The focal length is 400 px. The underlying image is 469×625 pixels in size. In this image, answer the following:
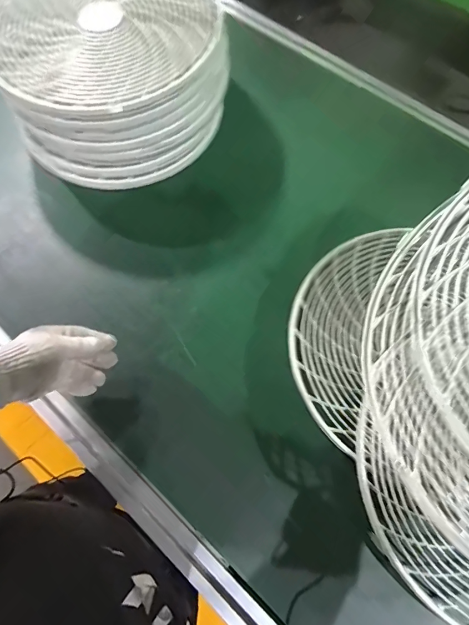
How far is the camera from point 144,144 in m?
0.667

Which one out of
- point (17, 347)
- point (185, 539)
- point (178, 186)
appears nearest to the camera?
point (17, 347)

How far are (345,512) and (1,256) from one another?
25.85 inches

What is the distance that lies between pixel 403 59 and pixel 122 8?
6.138 feet

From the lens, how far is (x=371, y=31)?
201.0cm

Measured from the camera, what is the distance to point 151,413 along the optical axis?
587 millimetres

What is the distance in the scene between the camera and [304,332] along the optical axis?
63.1 cm

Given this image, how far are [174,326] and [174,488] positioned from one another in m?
0.235

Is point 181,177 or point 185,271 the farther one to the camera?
point 181,177

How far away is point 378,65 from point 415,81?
21.2cm

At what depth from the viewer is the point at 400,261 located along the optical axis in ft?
1.467

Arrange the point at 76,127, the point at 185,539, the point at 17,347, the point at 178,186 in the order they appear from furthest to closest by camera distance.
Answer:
the point at 178,186 > the point at 76,127 > the point at 185,539 > the point at 17,347

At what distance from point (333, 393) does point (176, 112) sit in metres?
0.513

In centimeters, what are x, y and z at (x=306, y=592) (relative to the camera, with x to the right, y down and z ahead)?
(8.7, 34.4, 51.3)

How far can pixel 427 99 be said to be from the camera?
6.726 ft

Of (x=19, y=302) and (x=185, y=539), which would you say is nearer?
(x=185, y=539)

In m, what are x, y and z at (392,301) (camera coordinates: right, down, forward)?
(0.166, -0.012, 0.434)

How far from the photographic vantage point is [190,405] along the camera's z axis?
59.8cm

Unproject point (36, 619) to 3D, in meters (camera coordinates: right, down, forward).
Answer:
(-0.107, 0.166, 0.219)

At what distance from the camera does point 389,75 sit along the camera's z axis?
2081mm

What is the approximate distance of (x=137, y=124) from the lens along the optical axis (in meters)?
0.629

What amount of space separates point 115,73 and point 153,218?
0.251 metres

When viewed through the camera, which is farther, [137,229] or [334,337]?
[137,229]
